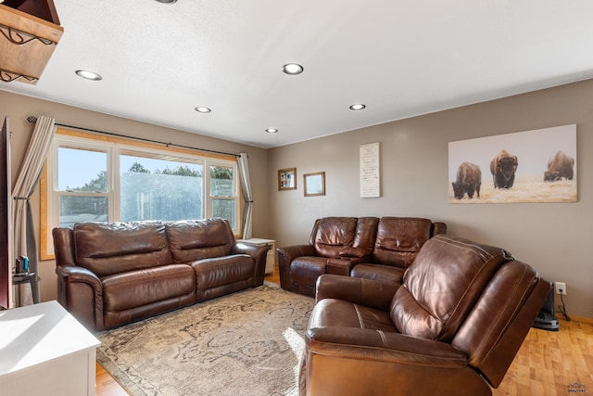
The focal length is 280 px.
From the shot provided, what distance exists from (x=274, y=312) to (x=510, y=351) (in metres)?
2.25

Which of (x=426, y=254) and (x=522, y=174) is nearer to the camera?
(x=426, y=254)

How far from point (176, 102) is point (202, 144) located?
1408 mm

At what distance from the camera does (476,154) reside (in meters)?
3.24

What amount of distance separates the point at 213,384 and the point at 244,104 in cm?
269

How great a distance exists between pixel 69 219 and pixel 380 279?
3.57 metres

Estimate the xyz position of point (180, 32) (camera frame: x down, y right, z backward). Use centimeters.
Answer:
(-110, -78, -189)

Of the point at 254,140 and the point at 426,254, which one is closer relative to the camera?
the point at 426,254

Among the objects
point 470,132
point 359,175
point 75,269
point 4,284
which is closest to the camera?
point 4,284

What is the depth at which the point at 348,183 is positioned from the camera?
440cm

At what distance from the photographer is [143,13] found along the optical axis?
1.69m

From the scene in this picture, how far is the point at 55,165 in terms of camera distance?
10.4 ft

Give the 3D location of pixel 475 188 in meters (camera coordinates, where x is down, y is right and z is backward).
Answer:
(-0.11, 2.06, -3.24)

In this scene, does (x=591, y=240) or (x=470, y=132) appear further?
(x=470, y=132)

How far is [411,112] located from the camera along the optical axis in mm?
3625

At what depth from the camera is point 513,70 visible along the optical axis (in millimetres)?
2465

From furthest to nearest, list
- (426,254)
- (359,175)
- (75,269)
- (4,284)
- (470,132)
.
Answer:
1. (359,175)
2. (470,132)
3. (75,269)
4. (426,254)
5. (4,284)

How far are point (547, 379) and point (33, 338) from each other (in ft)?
9.53

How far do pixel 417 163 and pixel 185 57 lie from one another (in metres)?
2.96

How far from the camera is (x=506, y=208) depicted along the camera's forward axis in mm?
3070

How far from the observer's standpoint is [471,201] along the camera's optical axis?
3285mm

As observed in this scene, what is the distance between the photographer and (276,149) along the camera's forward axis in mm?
5473

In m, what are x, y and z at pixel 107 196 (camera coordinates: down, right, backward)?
(-0.02, -2.37, -3.54)
